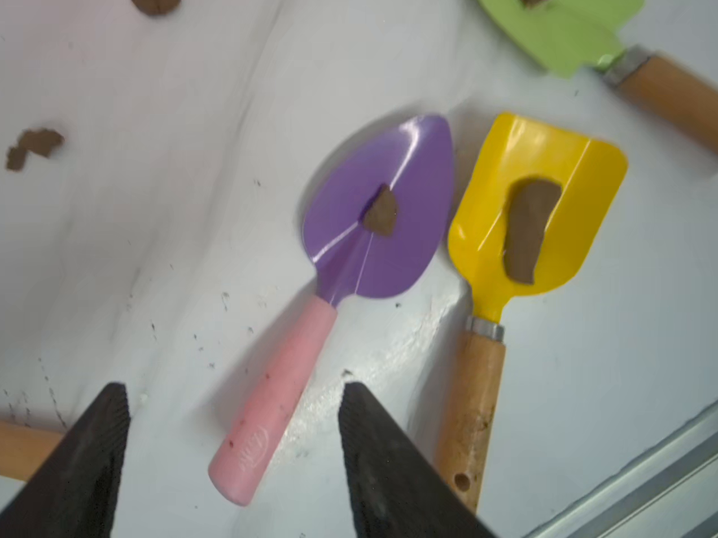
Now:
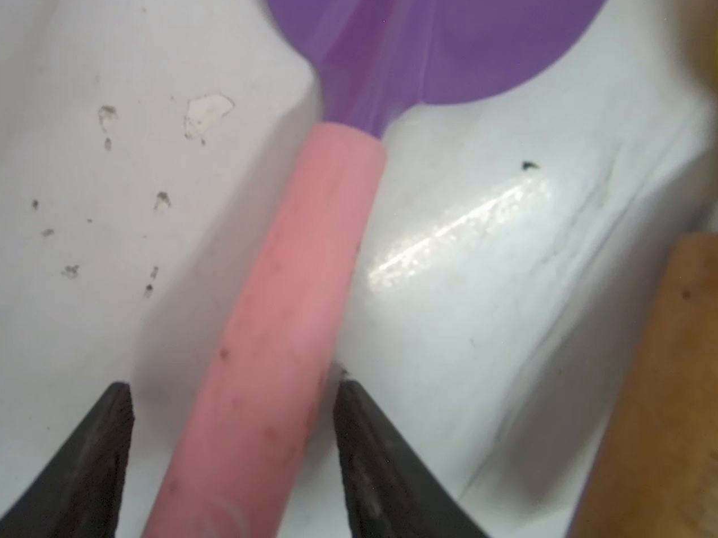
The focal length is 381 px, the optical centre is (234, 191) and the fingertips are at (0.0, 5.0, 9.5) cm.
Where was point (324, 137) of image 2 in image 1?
[314, 303]
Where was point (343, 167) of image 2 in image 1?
[320, 315]
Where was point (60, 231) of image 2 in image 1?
[206, 348]
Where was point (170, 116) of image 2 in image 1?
[251, 295]
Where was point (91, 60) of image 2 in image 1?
[217, 274]
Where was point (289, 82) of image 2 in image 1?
[304, 275]
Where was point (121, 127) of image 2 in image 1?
[231, 301]
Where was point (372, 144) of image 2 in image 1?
[331, 309]
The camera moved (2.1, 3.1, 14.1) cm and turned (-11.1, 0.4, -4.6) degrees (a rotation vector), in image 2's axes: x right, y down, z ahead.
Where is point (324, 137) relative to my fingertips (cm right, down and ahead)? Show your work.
Match in image 1: (314, 303)
Lens distortion: small, but non-square pixels can throw off triangulation
Depth by eye: about 7.9 cm
Right of the camera = (x - centre x) * depth / focal length = (324 - 234) * 7.9 / 381 = 1.9 cm
Down from the camera = (y - centre y) * depth / focal length = (137 - 191) * 7.9 / 381 = -1.1 cm
Offset = (right, down, depth) - fingertips = (1.9, -1.1, 7.9) - (0.0, 5.0, 9.5) = (1.9, -6.1, -1.6) cm
Between the fingers? no
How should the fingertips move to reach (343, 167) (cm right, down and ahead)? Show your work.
Match in image 1: (320, 315)
Lens distortion: small, but non-square pixels can throw off triangulation
Depth by eye: about 7.6 cm
Right of the camera = (x - centre x) * depth / focal length = (343 - 234) * 7.6 / 381 = 2.2 cm
Down from the camera = (y - centre y) * depth / focal length = (167 - 191) * 7.6 / 381 = -0.5 cm
Offset = (right, down, depth) - fingertips = (2.2, -0.5, 7.6) - (0.0, 5.0, 9.5) = (2.2, -5.5, -1.9) cm
Between the fingers? no
